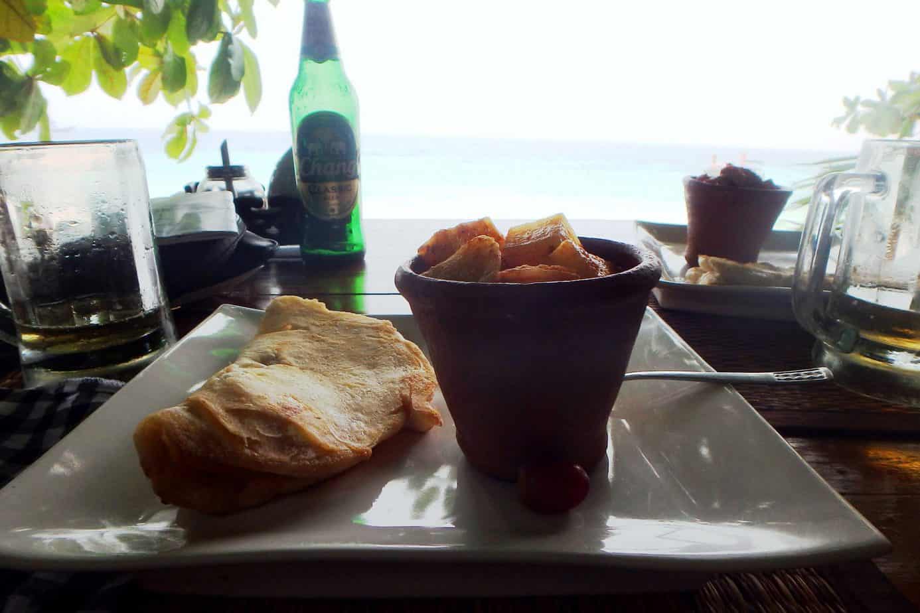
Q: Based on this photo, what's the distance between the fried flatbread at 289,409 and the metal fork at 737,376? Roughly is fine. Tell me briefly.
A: Around 190 millimeters.
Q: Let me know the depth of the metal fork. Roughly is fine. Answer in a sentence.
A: The metal fork sits about 288 millimeters away.
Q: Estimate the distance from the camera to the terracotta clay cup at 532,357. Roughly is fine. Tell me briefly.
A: About 222 millimeters.
